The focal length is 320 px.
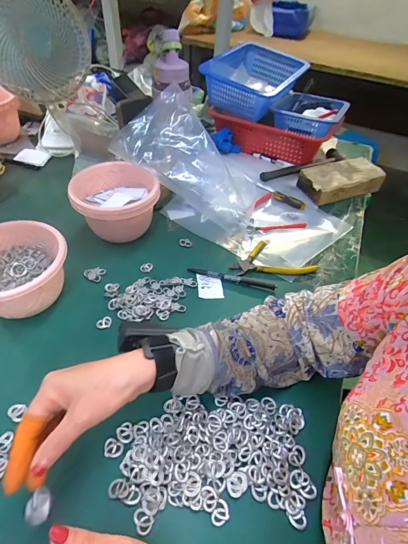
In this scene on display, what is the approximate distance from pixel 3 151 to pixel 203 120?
1.713ft

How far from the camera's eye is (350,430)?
0.889 ft

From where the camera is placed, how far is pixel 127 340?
1.159 ft

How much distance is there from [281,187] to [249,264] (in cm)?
29.0

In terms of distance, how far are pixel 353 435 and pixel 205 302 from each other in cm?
28.6

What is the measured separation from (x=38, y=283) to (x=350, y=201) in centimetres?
65.5

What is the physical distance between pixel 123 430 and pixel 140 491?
6.4cm

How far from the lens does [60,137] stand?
79.1 cm

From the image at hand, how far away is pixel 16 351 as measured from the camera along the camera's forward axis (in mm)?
426

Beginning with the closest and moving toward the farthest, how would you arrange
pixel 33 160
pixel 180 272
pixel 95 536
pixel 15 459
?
pixel 95 536
pixel 15 459
pixel 180 272
pixel 33 160

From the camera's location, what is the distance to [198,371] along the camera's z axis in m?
0.330

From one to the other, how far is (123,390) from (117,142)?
417mm

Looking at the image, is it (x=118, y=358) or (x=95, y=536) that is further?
(x=118, y=358)

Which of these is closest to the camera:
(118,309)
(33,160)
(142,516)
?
(142,516)

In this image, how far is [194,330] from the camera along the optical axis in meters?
0.342

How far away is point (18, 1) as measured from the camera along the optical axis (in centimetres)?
54.6

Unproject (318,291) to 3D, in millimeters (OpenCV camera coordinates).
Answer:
(138, 24, 381)

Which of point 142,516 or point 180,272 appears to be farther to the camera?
point 180,272

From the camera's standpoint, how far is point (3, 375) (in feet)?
1.332

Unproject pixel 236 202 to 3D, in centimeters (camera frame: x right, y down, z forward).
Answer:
(6.6, -14.2, 64.2)

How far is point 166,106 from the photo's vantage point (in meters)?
0.572

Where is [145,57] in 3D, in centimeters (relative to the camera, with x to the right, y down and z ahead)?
(-41.7, -151.8, 224.3)

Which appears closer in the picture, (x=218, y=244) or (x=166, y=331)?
(x=166, y=331)
